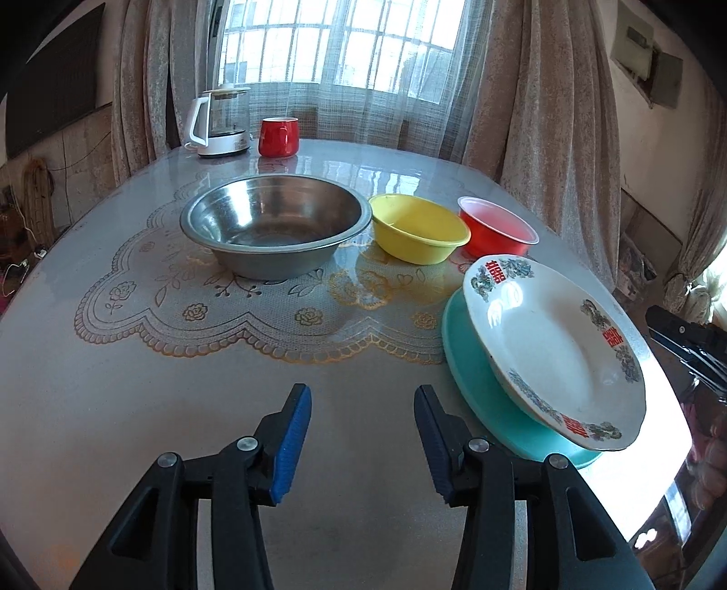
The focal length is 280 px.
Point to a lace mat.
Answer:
(255, 313)

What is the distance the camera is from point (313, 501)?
0.121m

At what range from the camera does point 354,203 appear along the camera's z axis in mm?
263

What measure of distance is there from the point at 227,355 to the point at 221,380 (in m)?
0.021

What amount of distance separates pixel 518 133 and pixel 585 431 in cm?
105.5

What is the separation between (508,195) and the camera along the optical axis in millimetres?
639

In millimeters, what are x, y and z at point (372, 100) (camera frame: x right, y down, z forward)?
(41, -807, 812)

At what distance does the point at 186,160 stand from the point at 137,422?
0.629m

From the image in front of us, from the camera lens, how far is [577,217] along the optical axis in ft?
2.933

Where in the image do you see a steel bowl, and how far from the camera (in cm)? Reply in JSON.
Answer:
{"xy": [275, 225], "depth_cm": 28.9}

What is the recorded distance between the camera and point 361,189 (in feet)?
1.405

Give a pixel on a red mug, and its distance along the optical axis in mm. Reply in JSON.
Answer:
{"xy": [278, 136], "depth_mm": 473}

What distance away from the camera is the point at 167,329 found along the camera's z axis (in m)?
0.178

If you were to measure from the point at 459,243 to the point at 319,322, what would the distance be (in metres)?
0.158

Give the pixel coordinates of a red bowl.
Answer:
(495, 227)

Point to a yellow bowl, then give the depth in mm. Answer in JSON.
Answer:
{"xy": [418, 227], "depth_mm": 335}

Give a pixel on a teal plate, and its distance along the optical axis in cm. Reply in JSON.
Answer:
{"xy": [482, 390], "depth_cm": 17.2}

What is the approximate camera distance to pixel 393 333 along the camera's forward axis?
21.5 centimetres

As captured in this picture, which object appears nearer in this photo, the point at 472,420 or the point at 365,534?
the point at 365,534

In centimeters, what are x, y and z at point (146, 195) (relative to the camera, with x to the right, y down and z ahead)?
(-37.2, -21.1, 34.3)

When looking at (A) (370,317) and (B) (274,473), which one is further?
(A) (370,317)

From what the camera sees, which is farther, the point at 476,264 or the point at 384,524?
the point at 476,264

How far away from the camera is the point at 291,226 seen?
0.294 m
